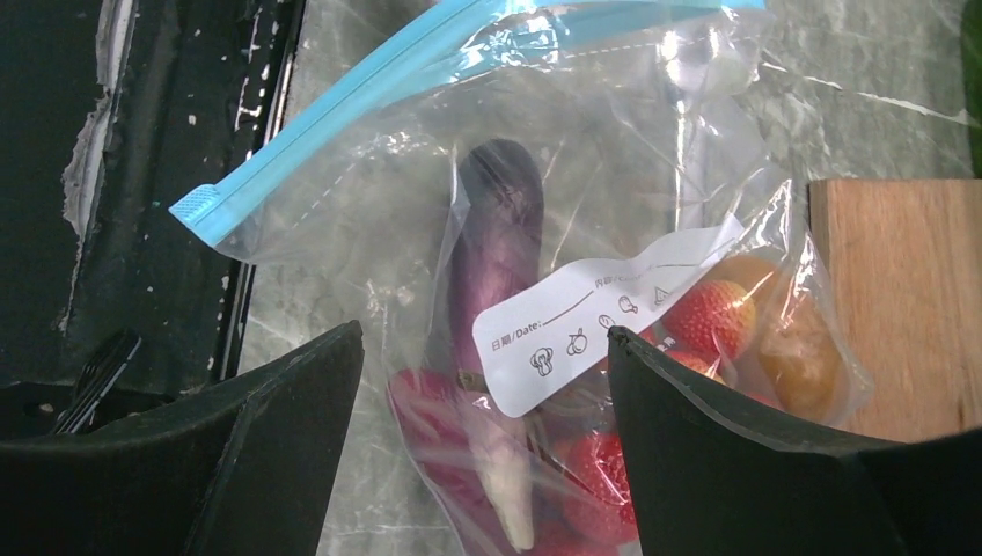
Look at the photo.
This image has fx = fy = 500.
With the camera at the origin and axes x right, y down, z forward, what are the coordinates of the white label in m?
(0.014, 0.020, 0.173)
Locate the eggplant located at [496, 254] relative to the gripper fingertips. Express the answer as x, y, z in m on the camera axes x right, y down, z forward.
(0.004, -0.028, 0.061)
